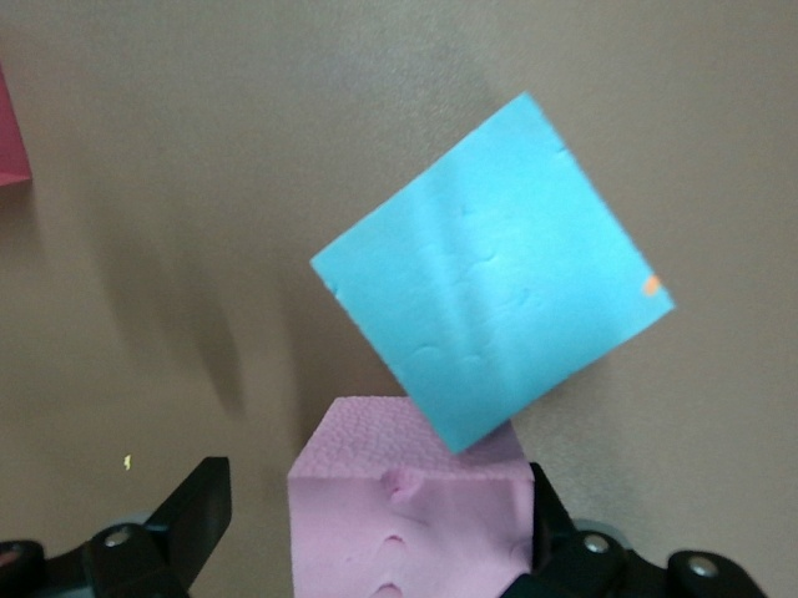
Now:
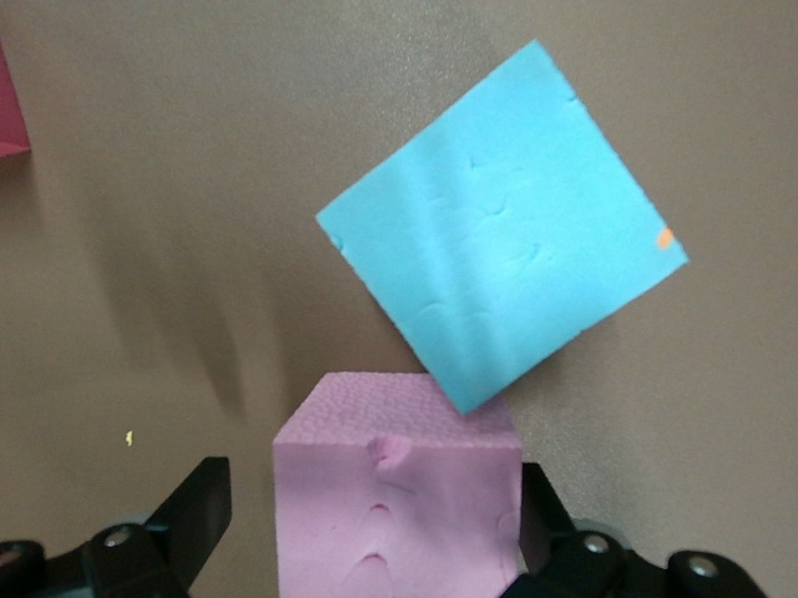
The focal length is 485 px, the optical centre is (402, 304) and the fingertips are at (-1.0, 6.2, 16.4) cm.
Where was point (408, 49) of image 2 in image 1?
[403, 83]
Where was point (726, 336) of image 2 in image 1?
[716, 367]
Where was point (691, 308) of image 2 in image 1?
[682, 339]
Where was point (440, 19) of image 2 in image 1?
[435, 55]
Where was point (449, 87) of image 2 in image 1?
[444, 121]
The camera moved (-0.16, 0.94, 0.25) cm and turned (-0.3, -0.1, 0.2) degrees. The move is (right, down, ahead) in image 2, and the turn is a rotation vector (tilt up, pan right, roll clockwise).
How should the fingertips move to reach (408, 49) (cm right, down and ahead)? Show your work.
Same point in image 1: (403, 83)
Lens distortion: small
With the camera's turn undone = (403, 83) rotated by (0.3, 0.1, -0.2) degrees = (403, 80)
Parallax in y = 80 - 49 = 31 px
Pixels from centre = 80 - 304 = -224 px
Depth = (focal length · move down - pixels from centre · move ahead) / parallax = (485 · 0.94 - (-224) · 0.25) / 31 = (455.9 - (-56)) / 31 = 511.9 / 31 = 16.5 cm
Right of the camera = (x - centre x) · depth / focal length = (408 - 402) · 16.5 / 485 = 0.2 cm
Down from the camera = (y - centre y) · depth / focal length = (49 - 304) · 16.5 / 485 = -8.7 cm
Offset = (right, down, depth) - fingertips = (0.2, -8.7, 16.5) - (-1.0, 6.2, 16.4) = (1.2, -14.9, 0.1) cm
Is that point where the fingertips would close? no
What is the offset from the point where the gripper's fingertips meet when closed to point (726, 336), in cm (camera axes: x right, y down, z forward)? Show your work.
Same point in image 1: (716, 367)
Lens distortion: small
With the camera's turn undone = (716, 367) rotated by (0.3, 0.1, -0.2) degrees = (717, 363)
Parallax in y = 363 - 336 = 27 px
Pixels from centre = 363 - 304 = 59 px
Depth = (focal length · move down - pixels from centre · move ahead) / parallax = (485 · 0.94 - 59 · 0.25) / 27 = (455.9 - 14.75) / 27 = 441.15 / 27 = 16.3 cm
Right of the camera = (x - centre x) · depth / focal length = (726 - 402) · 16.3 / 485 = 10.9 cm
Down from the camera = (y - centre y) · depth / focal length = (336 - 304) · 16.3 / 485 = 1.1 cm
Offset = (right, down, depth) - fingertips = (10.9, 1.1, 16.3) - (-1.0, 6.2, 16.4) = (11.9, -5.1, -0.1) cm
Is that point where the fingertips would close? no
